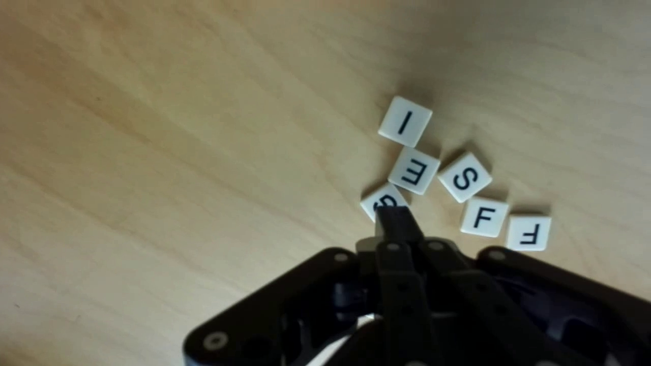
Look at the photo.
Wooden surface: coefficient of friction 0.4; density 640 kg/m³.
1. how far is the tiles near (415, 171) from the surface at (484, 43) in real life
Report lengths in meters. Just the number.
0.061
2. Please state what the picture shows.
The picture shows a black gripper above a group of small white letter tiles on a light wooden surface.
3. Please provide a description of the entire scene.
Several small white tiles with black letters lie close together at various angles on a pale surface with visible wood grain. A black mechanical gripper extends from the bottom edge and partly covers one of the tiles. The left side of the surface is largely empty.
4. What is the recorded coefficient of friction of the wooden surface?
The recorded coefficient of friction is 0.4.
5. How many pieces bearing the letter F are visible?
Two pieces.
